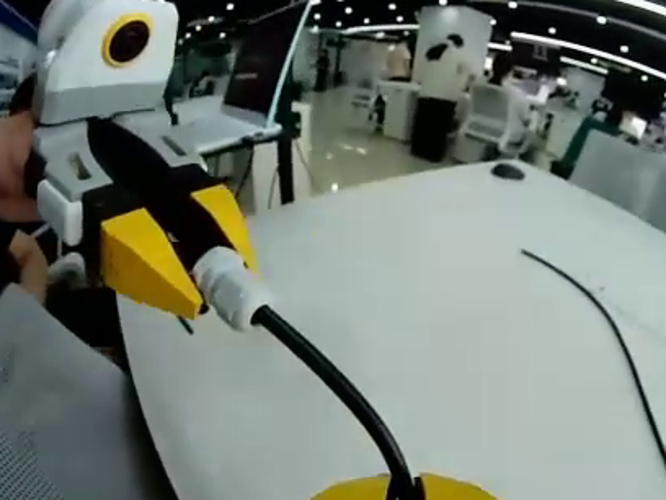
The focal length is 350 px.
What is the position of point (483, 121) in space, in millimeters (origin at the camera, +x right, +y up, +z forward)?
(1240, 1162, 2653)

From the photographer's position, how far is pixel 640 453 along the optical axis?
0.613 ft

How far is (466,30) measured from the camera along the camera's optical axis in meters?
4.451

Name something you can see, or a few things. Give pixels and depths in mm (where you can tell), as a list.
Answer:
- gland (234, 296): 108 mm
- cable (346, 389)

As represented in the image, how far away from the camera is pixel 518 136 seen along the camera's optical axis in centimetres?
262.8

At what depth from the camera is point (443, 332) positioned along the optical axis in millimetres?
354

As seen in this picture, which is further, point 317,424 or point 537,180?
point 537,180

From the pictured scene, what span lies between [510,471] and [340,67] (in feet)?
19.549

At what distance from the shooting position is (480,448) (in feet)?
0.757

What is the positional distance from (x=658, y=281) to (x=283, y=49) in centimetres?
81.9

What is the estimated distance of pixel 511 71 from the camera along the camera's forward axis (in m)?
2.911

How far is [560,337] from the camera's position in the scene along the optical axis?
33.8 cm

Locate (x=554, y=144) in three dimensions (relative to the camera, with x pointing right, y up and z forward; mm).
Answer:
(3124, 1705, 4176)

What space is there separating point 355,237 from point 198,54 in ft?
17.040

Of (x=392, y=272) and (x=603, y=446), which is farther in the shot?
(x=392, y=272)

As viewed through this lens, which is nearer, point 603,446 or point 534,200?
point 603,446

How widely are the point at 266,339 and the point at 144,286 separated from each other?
25.8 cm

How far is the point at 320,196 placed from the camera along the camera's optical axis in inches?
26.60
